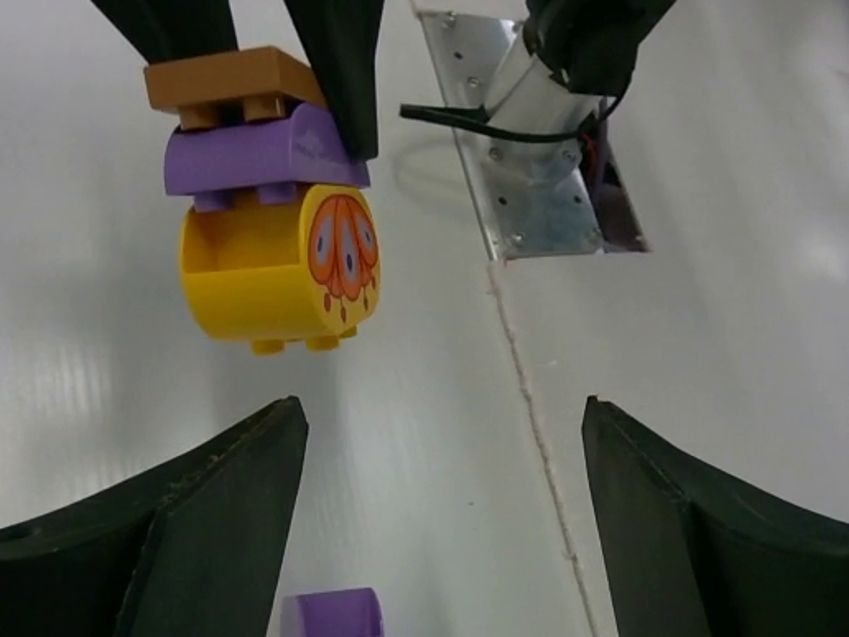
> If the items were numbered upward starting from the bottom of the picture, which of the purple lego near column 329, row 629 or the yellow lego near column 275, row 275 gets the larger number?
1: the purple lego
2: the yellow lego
2
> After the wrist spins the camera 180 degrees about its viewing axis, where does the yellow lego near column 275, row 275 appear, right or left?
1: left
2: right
2
